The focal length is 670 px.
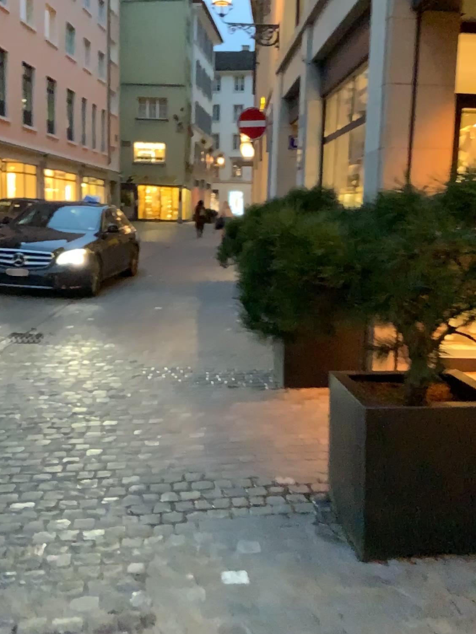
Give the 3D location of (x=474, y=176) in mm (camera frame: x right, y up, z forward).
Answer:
(867, 514, 2442)

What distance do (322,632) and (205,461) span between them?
1.49m

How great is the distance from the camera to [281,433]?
3949mm

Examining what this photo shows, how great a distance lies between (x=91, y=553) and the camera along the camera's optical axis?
2.56 metres

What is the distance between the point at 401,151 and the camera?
15.7 feet

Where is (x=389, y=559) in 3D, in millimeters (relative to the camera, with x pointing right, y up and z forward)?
(563, -903, 2516)

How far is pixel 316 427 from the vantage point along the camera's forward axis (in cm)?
407

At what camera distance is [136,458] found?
354 centimetres

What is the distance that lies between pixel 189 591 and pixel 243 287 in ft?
3.80

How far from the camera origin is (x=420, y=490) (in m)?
2.50

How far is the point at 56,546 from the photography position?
2.60m

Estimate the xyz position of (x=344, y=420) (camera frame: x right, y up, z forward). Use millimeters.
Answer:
(426, -413, 2686)

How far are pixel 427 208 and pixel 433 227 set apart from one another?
0.14 m

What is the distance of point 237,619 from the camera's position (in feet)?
7.05

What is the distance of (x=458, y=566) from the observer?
2485 millimetres

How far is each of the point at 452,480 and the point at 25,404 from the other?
292 centimetres

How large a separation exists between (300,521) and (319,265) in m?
1.18

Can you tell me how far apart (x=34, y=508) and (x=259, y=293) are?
1.36m
